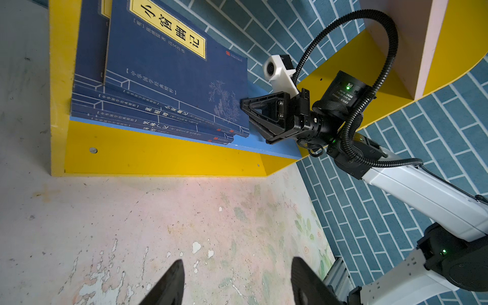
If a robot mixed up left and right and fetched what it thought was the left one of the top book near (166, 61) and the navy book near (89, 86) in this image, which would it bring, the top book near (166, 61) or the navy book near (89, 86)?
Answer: the top book
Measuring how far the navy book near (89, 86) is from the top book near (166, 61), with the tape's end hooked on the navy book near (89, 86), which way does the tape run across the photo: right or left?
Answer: right
